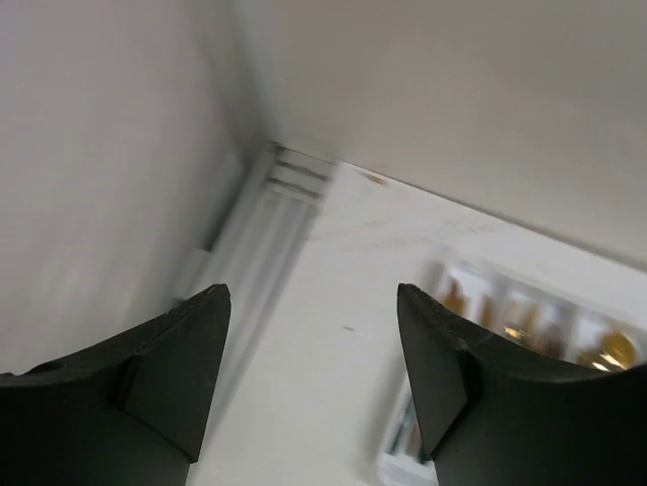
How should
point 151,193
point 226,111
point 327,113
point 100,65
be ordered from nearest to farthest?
point 100,65
point 151,193
point 327,113
point 226,111

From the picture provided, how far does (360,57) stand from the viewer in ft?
1.22

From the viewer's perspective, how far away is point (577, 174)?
402mm

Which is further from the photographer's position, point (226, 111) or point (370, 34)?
point (226, 111)

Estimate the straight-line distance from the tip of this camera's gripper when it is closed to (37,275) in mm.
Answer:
268

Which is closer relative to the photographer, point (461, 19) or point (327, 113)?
point (461, 19)

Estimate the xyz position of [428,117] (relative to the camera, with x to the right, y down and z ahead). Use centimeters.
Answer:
(10.6, -13.7, 41.2)

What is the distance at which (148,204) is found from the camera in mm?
426

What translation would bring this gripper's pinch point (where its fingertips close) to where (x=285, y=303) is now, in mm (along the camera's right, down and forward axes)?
(-45, 51, 342)

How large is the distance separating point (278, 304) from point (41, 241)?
260 mm

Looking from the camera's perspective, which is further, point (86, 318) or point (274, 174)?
point (274, 174)

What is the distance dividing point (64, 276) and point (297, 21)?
0.30 m

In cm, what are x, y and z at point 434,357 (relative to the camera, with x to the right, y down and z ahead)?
(2.6, 2.7, 9.6)

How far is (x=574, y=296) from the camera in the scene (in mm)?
497

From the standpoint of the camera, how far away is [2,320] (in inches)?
11.17

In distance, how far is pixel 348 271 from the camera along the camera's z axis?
506mm

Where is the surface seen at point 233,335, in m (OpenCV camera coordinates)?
(-0.115, 0.106, 0.484)

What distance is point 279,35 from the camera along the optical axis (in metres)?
0.39

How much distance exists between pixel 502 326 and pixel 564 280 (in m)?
0.11

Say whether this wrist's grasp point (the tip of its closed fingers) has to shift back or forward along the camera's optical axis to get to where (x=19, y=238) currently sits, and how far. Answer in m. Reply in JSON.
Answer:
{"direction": "forward", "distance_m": 0.127}

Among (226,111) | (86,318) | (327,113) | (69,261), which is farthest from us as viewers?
(226,111)

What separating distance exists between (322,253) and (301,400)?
0.18 m

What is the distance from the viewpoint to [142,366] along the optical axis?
8.0 cm

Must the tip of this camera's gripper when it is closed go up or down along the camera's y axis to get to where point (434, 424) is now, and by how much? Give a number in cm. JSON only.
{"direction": "down", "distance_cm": 2.7}

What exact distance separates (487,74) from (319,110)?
20.1cm

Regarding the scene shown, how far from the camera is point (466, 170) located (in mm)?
468

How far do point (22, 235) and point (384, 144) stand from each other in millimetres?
373
